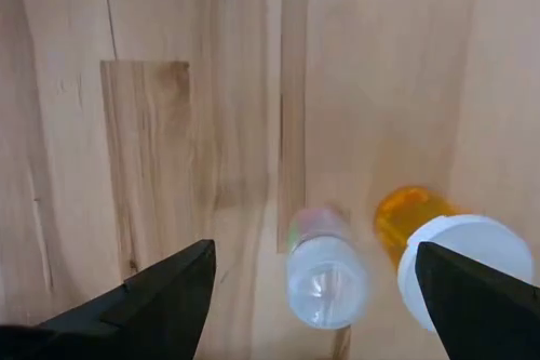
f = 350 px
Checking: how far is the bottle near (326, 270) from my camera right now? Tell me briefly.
Measured from the camera, the bottle near (326, 270) is 17.3 cm away.

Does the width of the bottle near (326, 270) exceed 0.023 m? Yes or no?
Yes

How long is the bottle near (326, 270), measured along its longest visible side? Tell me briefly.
The maximum extent of the bottle near (326, 270) is roughly 6.2 cm.

